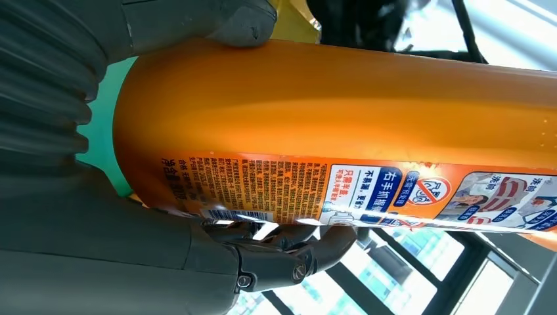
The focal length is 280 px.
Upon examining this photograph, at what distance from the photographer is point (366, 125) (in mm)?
96

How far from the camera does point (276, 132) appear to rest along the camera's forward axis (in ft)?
0.318

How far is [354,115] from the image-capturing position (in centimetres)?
9.6

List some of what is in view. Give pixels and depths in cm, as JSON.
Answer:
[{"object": "bottle", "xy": [341, 105], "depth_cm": 9.6}]
